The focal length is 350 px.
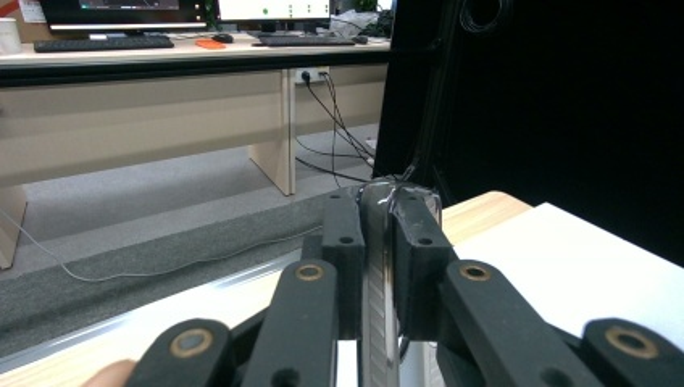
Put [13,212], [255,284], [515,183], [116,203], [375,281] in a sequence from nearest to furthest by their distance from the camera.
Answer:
[375,281] < [255,284] < [515,183] < [13,212] < [116,203]

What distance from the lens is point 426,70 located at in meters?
1.402

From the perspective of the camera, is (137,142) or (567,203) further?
(137,142)

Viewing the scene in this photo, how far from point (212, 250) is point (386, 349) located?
1531 mm

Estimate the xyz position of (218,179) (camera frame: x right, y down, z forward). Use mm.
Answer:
(-710, -82, 2021)

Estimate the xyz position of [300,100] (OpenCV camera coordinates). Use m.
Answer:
(-0.193, -0.441, 1.657)

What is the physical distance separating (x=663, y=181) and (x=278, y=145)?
149.1 centimetres

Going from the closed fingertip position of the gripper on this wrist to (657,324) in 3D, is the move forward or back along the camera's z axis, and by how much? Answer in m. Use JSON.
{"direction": "forward", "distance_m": 0.289}

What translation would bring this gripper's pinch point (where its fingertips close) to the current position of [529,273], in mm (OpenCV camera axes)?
(243, 99, 354)

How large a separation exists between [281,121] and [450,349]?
1682mm

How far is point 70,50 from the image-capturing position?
120.0cm

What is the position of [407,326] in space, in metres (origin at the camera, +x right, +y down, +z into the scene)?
(0.015, 0.031, 0.081)

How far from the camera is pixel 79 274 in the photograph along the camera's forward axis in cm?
133.7

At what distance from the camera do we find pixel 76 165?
4.336 ft

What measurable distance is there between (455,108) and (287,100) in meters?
0.741

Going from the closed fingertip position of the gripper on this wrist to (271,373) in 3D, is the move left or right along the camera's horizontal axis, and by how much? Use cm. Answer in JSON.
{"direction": "left", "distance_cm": 1.9}

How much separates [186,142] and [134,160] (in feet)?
0.695

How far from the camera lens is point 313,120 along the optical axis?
5.742 ft

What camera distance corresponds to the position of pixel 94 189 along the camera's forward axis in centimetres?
186.8

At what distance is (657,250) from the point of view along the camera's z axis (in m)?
0.939

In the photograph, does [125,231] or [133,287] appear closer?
[133,287]

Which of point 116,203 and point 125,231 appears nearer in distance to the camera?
point 125,231

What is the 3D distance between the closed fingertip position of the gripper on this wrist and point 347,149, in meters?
2.221

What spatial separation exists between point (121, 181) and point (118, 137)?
72.8 centimetres

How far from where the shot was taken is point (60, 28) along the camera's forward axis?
137.9cm

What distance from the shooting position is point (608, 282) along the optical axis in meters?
0.457

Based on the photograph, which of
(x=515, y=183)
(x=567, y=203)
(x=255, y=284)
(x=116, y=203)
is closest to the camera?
(x=255, y=284)
